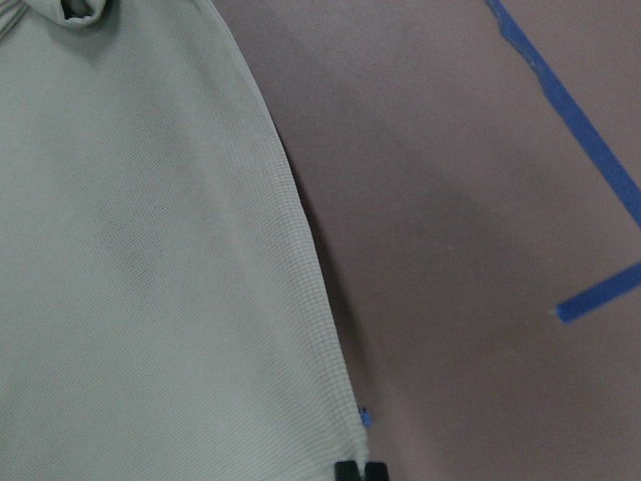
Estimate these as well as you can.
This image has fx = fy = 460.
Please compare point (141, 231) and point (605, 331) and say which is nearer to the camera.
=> point (605, 331)
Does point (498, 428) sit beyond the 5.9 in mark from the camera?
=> yes
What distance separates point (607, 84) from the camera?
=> around 9.2 in
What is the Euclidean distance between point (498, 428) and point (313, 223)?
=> around 5.7 in
